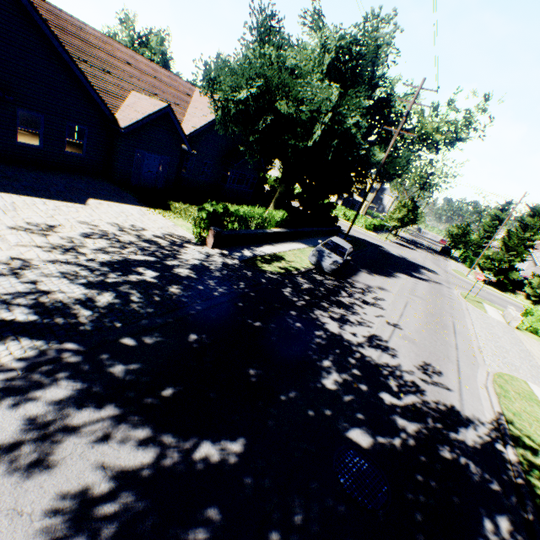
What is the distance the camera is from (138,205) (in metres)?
14.5

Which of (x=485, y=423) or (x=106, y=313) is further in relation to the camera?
(x=485, y=423)

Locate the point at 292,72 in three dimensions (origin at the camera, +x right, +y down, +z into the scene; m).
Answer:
(1.56, -13.75, 18.84)

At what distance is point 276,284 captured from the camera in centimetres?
1170

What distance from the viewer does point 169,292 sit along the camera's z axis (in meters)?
8.22

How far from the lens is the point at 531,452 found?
24.8ft

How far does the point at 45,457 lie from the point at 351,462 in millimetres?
5157

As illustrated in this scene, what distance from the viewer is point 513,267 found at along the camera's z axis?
35531 millimetres

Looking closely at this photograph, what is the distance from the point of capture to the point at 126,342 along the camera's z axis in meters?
5.97

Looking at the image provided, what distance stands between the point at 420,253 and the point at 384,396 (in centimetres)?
4003

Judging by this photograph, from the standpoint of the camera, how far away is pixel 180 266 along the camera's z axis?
393 inches

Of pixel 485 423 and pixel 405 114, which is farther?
pixel 405 114

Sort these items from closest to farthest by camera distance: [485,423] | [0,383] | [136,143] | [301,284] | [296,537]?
1. [296,537]
2. [0,383]
3. [485,423]
4. [301,284]
5. [136,143]

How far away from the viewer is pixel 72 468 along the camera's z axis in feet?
12.2

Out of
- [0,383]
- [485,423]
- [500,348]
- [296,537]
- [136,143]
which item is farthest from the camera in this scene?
[136,143]

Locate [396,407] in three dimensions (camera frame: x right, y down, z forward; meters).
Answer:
(3.47, 3.75, 7.39)

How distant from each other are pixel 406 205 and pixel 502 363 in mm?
30169

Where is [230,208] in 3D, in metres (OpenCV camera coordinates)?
(-2.03, -3.17, 13.99)

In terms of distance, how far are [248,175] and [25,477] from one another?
90.9 feet

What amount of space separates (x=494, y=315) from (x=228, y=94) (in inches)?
985

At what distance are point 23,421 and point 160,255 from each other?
6900mm

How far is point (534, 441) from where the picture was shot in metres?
8.09
